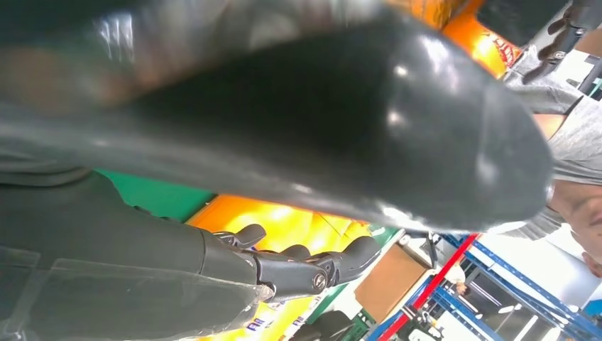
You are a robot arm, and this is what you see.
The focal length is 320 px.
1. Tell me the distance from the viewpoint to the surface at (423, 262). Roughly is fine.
94 cm
